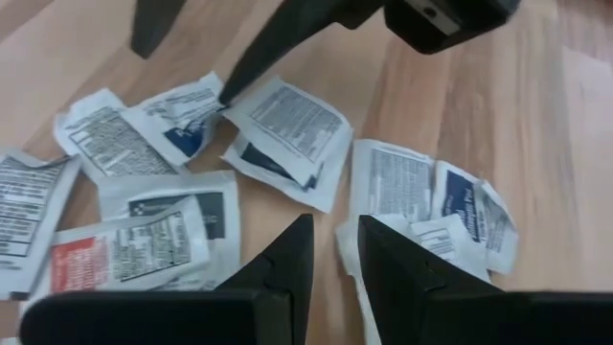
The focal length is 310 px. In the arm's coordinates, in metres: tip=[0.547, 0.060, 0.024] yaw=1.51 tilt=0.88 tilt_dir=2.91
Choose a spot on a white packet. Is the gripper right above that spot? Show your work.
White packet: at (36, 181)
Where the gripper would land: (319, 245)
Gap right in the picture ≈ -0.110 m
Gap up in the picture ≈ 0.016 m
Picture right, in the arm's axes = (cos(yaw), sin(yaw)) = (cos(1.51), sin(1.51)) = (0.061, 0.998)
Picture up, in the arm's axes = (-sin(yaw), cos(yaw)) = (-0.998, 0.061)
Move = gap right * picture right + gap up * picture up = -0.110 * (0.061, 0.998) + 0.016 * (-0.998, 0.061) = (-0.023, -0.109) m
New position = tip + move = (0.547, 0.060) + (-0.023, -0.109) = (0.524, -0.049) m
Distance to move = sqrt((-0.023)^2 + (-0.109)^2) = 0.111 m
Lined up (within 0.02 m)? 0.111 >= 0.02, so no
